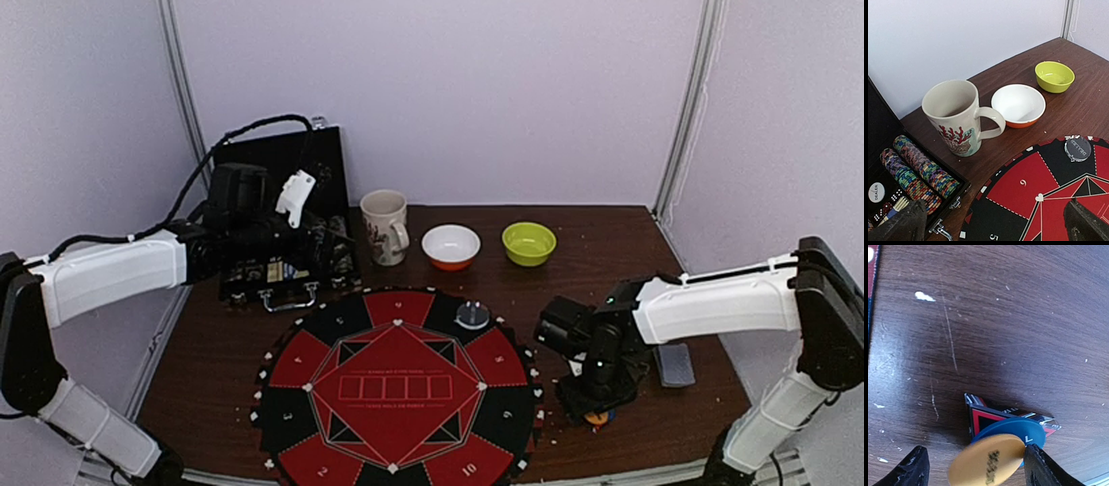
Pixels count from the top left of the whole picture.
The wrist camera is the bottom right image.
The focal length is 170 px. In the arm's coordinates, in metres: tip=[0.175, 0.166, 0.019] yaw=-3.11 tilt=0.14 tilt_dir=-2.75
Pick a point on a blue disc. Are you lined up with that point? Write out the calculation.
Blue disc: pixel (1025, 430)
Going straight down, the gripper lands at: (976, 455)
Offset right in the picture ≈ 0.027 m
Offset up in the picture ≈ 0.015 m
Picture right, in the arm's axes = (cos(yaw), sin(yaw)) = (cos(-3.11), sin(-3.11)) = (-1.000, -0.032)
Picture up, in the arm's axes = (-sin(yaw), cos(yaw)) = (0.032, -1.000)
Move = offset right × picture right + offset up × picture up = 0.027 × (-1.000, -0.032) + 0.015 × (0.032, -1.000) = (-0.027, -0.016) m
Goal = tip + move = (0.175, 0.166) + (-0.027, -0.016) = (0.148, 0.150) m
Distance to move = √((-0.027)² + (-0.016)²) = 0.031 m
Lined up (within 0.02 m)? 0.031 ≥ 0.02, so no
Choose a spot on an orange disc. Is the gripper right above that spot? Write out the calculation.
Orange disc: pixel (986, 461)
Going straight down, the gripper lands at: (976, 455)
Offset right in the picture ≈ 0.004 m
Offset up in the picture ≈ 0.006 m, ignoring height (the point only appears below the landing spot because of the viewpoint)
Picture right, in the arm's axes = (cos(yaw), sin(yaw)) = (cos(-3.11), sin(-3.11)) = (-1.000, -0.032)
Picture up, in the arm's axes = (-sin(yaw), cos(yaw)) = (0.032, -1.000)
Move = offset right × picture right + offset up × picture up = 0.004 × (-1.000, -0.032) + 0.006 × (0.032, -1.000) = (-0.004, -0.006) m
Goal = tip + move = (0.175, 0.166) + (-0.004, -0.006) = (0.171, 0.160) m
Distance to move = √((-0.004)² + (-0.006)²) = 0.007 m
Lined up (within 0.02 m)? 0.007 < 0.02, so yes
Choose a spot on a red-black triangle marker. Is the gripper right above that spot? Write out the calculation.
Red-black triangle marker: pixel (984, 419)
Going straight down, the gripper lands at: (976, 455)
Offset right in the picture ≈ 0.005 m
Offset up in the picture ≈ 0.024 m
Picture right, in the arm's axes = (cos(yaw), sin(yaw)) = (cos(-3.11), sin(-3.11)) = (-1.000, -0.032)
Picture up, in the arm's axes = (-sin(yaw), cos(yaw)) = (0.032, -1.000)
Move = offset right × picture right + offset up × picture up = 0.005 × (-1.000, -0.032) + 0.024 × (0.032, -1.000) = (-0.004, -0.024) m
Goal = tip + move = (0.175, 0.166) + (-0.004, -0.024) = (0.171, 0.142) m
Distance to move = √((-0.004)² + (-0.024)²) = 0.024 m
Lined up (within 0.02 m)? 0.024 ≥ 0.02, so no
